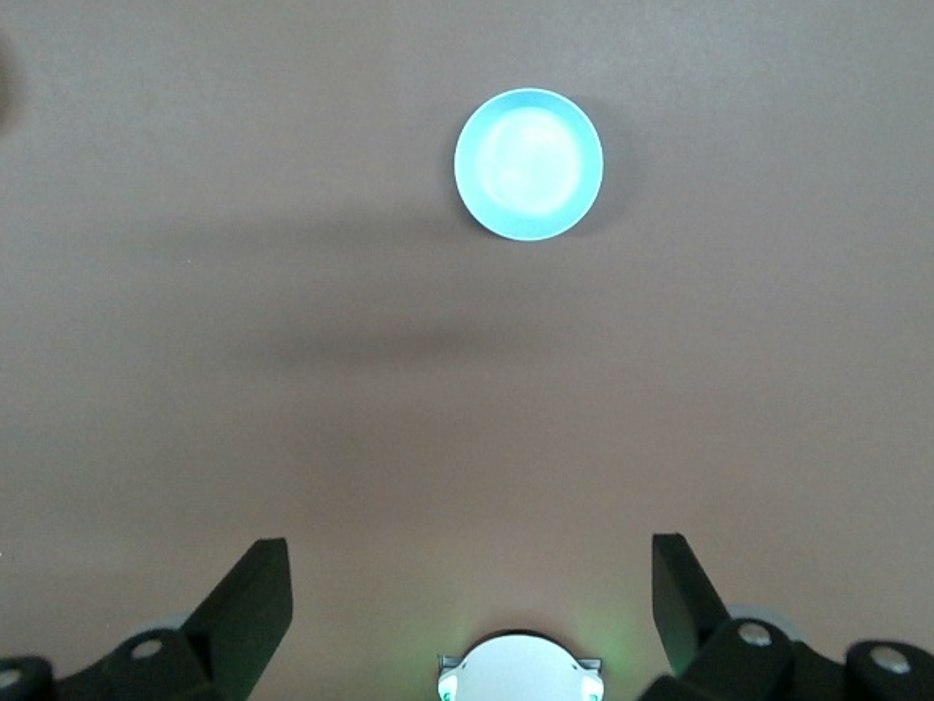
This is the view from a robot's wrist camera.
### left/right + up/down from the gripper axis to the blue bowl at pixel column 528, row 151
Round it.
Right: 3 cm, up: 16 cm

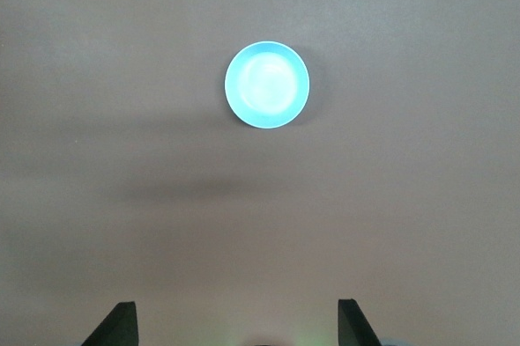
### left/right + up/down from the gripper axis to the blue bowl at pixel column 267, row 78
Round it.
Right: 2 cm, up: 17 cm

